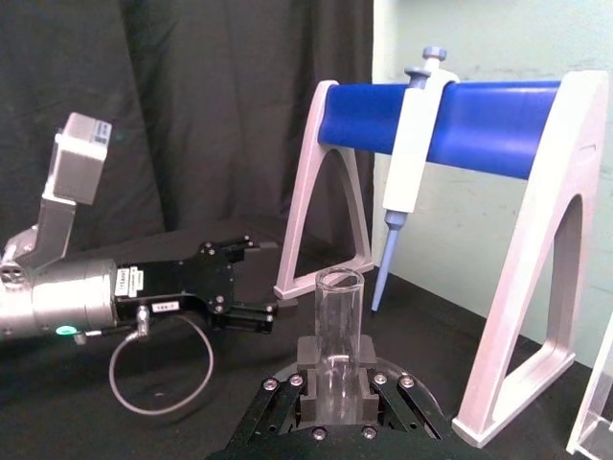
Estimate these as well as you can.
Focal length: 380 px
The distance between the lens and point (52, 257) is two hundred sixty-one millimetres.
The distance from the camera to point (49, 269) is two hundred eighty-seven millimetres.
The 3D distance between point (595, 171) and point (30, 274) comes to four hundred sixteen millimetres.
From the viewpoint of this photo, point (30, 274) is two hundred sixty-nine millimetres away.
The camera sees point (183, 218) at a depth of seven hundred sixty-one millimetres.
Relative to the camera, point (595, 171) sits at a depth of two hundred seventy-one millimetres.
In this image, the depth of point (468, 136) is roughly three hundred three millimetres.
